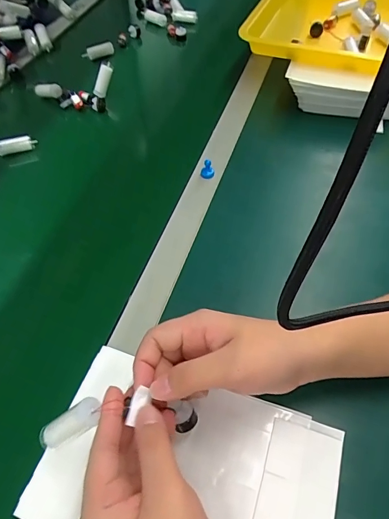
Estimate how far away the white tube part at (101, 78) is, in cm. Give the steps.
Endpoints: (108, 62), (98, 97)
Real size ≈ 6.3 cm
Size in the image = √((108 - 98)² + (97 - 62)²) = 36 px
Focal length ≈ 390 px
Depth = focal length × real size / size in the image = 390 × 6.3 / 36 = 68.2 cm
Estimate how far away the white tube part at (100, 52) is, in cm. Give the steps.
Endpoints: (82, 56), (113, 47)
Real size ≈ 6.4 cm
Size in the image = √((113 - 82)² + (56 - 47)²) = 32 px
Depth = focal length × real size / size in the image = 390 × 6.4 / 32 = 78.0 cm
